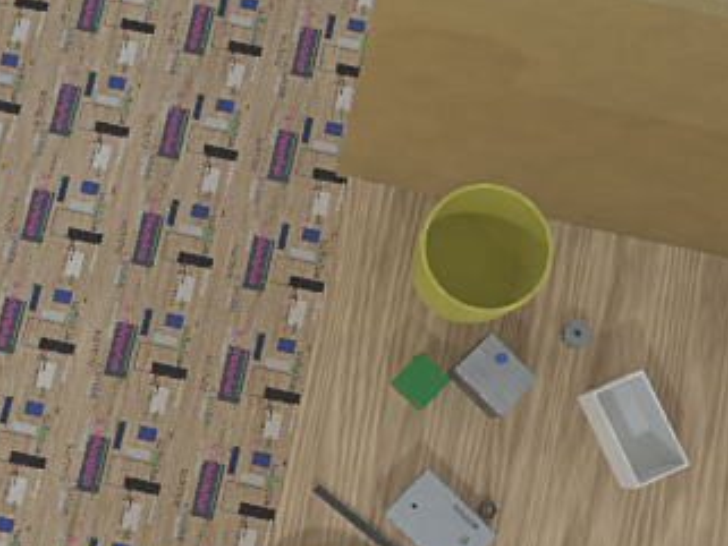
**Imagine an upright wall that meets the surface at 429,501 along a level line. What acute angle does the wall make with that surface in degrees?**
90

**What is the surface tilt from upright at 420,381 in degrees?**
89

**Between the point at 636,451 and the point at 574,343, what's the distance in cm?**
12.1

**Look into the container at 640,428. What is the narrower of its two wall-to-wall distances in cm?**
4.9

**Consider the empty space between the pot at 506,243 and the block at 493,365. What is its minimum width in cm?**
1.3

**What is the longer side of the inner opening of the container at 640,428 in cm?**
9.2

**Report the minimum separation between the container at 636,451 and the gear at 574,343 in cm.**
4.3

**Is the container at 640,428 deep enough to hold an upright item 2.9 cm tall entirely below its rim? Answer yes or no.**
Yes

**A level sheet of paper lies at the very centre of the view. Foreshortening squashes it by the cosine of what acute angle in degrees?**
11

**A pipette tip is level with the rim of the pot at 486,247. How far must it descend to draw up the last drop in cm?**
10.4

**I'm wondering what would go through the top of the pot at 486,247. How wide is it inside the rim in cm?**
11.3

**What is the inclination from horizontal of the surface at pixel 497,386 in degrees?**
0

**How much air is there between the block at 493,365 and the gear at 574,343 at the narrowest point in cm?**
5.5

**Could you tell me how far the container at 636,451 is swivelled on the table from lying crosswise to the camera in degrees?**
66

